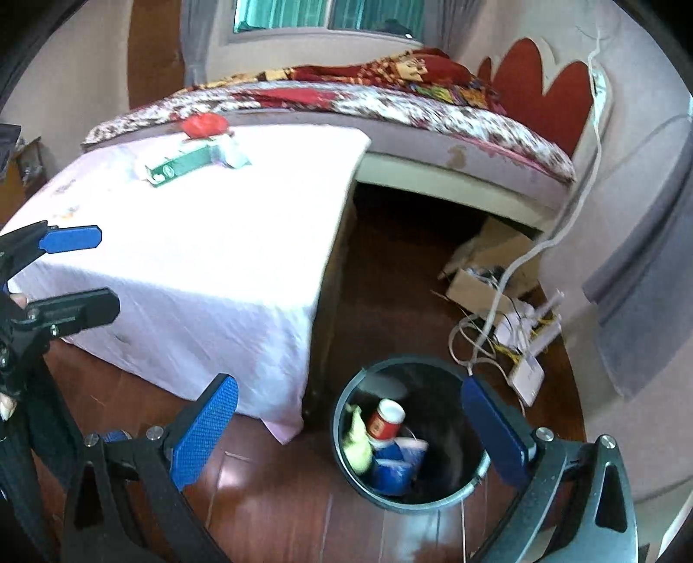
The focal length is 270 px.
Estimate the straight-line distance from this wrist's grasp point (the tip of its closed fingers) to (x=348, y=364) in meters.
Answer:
0.53

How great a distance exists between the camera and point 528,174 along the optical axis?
61.0 centimetres

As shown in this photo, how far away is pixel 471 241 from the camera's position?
2.976ft

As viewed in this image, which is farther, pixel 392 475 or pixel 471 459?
pixel 392 475

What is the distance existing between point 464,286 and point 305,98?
2.352 feet

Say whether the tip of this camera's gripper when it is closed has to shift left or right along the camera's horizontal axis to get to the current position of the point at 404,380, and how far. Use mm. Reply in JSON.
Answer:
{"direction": "right", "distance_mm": 95}

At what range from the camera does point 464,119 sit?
56.9 centimetres

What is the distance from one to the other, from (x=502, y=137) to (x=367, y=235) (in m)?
0.61

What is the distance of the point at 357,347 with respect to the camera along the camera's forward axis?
681 mm

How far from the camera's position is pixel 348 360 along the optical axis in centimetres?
65.3

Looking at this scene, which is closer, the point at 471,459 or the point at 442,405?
the point at 471,459

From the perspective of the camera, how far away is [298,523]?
38.5 centimetres

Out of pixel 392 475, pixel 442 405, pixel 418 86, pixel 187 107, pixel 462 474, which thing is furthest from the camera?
pixel 418 86

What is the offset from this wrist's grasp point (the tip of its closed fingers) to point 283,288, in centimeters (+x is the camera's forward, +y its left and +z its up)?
(7.6, 5.3, 4.4)

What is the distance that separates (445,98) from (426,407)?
4.512 ft

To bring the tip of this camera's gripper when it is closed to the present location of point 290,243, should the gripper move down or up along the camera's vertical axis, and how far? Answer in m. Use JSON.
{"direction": "up", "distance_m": 0.086}

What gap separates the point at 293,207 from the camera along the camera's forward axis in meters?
0.27

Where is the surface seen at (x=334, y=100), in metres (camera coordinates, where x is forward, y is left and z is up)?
(0.557, 0.040, 0.522)

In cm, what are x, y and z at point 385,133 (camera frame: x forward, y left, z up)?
(60.3, -9.5, 43.7)

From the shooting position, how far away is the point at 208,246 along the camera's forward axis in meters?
0.22

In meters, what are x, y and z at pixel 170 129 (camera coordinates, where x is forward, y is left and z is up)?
(0.585, 0.579, 0.548)

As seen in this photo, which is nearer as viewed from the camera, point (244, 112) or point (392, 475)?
point (392, 475)

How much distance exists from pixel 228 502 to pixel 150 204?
56.5 cm

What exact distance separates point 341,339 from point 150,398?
0.53 m

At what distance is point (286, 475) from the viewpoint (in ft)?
1.49

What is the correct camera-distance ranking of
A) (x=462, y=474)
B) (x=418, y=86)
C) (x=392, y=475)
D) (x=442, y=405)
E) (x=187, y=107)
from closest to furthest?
(x=462, y=474), (x=392, y=475), (x=442, y=405), (x=187, y=107), (x=418, y=86)

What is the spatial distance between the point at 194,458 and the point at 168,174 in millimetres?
423
